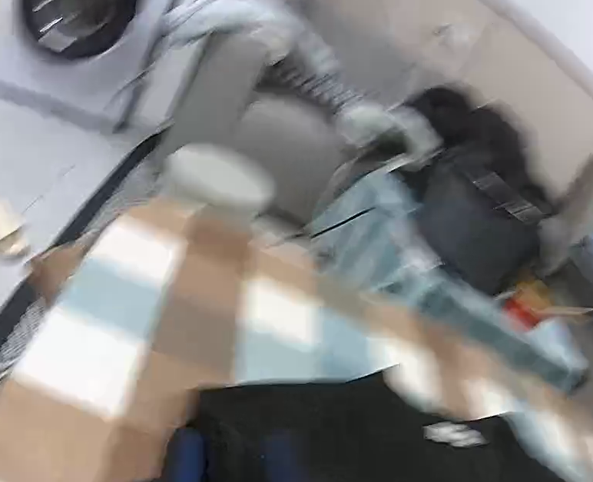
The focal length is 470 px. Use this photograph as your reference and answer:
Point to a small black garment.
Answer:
(439,477)

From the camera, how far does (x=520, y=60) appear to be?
7.670 ft

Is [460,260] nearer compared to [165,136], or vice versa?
[460,260]

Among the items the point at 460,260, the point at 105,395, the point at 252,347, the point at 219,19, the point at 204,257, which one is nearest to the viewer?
the point at 105,395

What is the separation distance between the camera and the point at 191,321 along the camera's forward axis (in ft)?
1.313

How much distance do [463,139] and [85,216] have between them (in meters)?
1.607

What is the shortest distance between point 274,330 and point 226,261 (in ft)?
0.327

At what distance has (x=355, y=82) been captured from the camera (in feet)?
7.498

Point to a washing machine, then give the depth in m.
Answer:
[94,8], 1.603 m

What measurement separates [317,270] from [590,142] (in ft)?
9.003

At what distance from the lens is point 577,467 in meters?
0.547

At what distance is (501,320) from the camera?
1101 mm

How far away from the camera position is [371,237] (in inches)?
50.83

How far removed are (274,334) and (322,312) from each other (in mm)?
89

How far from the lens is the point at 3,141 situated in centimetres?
145.0

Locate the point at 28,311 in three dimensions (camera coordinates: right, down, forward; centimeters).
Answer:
(-59.4, 14.1, 93.2)

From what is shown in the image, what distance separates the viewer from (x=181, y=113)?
1602mm

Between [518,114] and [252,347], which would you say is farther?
[518,114]

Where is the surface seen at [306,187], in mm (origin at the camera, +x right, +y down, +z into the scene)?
(38, -188, 1684)
